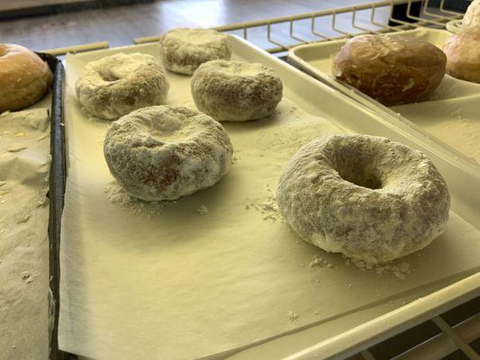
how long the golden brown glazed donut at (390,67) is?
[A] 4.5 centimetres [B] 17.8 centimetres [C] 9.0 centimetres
C
